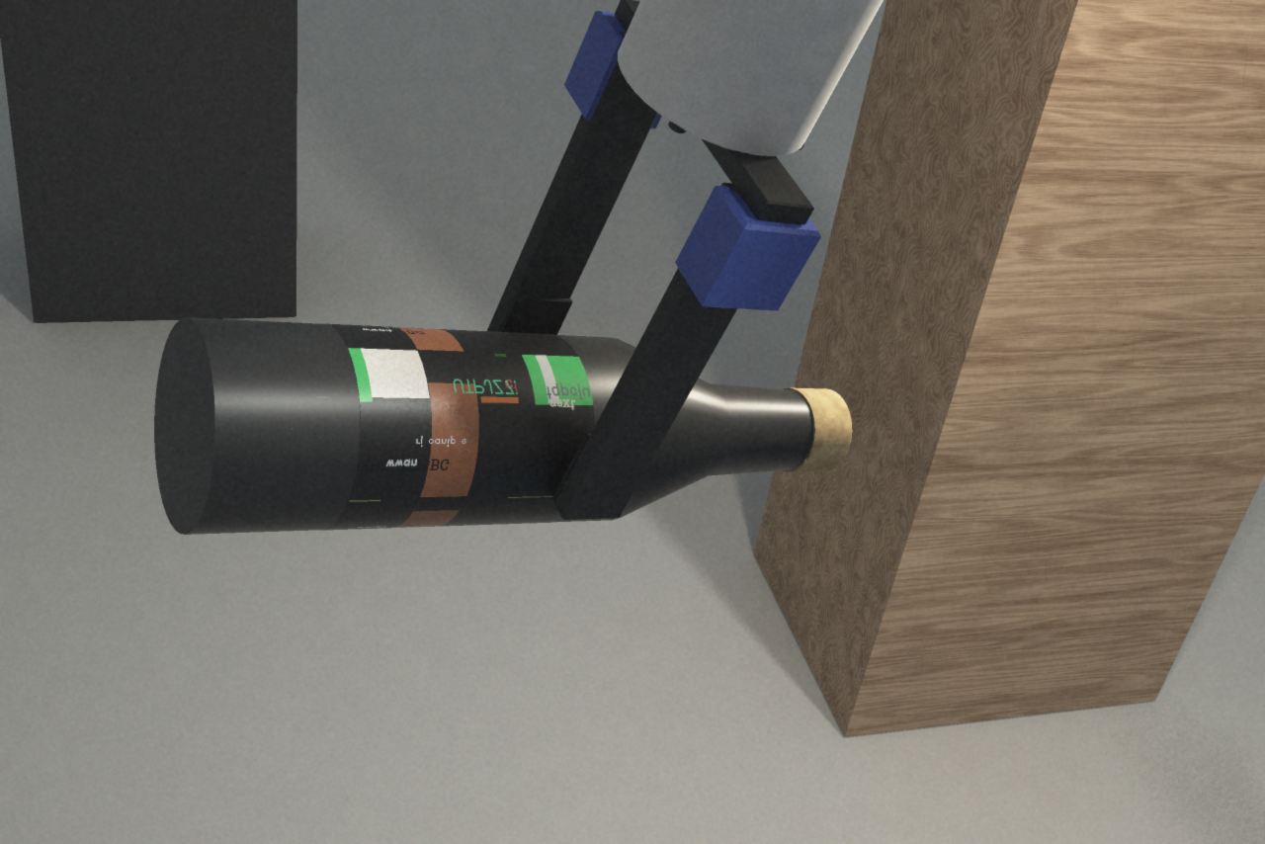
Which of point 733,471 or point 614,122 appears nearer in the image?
point 614,122

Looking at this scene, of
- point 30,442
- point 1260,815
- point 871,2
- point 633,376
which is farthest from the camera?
point 30,442

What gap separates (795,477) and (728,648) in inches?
8.44

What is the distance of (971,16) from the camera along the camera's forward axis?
1.27 m

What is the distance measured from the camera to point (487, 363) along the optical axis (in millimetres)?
425

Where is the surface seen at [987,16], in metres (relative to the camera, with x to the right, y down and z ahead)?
(0.307, -0.350, 1.250)

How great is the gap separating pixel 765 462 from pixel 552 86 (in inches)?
102.62

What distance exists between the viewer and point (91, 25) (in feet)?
5.97

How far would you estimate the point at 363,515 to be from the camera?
0.41 m

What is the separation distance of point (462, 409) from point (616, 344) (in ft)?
0.22

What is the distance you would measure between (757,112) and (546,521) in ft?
0.51

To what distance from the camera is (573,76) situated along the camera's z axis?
16.78 inches

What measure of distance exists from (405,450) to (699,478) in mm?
117

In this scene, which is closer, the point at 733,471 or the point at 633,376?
the point at 633,376

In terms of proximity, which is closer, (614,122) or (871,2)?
(871,2)

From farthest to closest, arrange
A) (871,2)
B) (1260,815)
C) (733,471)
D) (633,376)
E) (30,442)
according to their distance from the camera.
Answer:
(30,442), (1260,815), (733,471), (633,376), (871,2)

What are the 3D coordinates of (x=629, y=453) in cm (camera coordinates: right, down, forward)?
(-0.1, 0.9, 42.2)

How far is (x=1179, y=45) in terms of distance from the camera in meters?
1.17

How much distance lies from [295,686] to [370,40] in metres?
1.88

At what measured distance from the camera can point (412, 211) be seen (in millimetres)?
2466

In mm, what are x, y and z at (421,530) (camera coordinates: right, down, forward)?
(-261, 134, 1790)

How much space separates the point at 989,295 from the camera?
4.188ft

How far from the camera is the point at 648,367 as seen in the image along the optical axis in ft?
1.30
